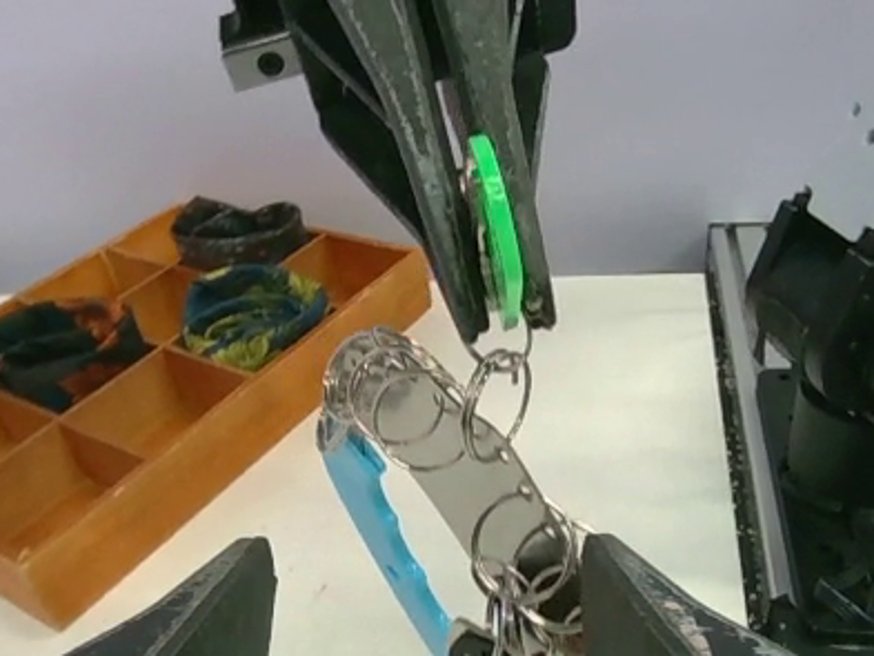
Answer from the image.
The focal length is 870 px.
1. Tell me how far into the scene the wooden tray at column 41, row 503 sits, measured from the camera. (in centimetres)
~51.0 centimeters.
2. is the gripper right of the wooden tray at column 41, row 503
Yes.
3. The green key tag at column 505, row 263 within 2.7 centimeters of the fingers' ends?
No.
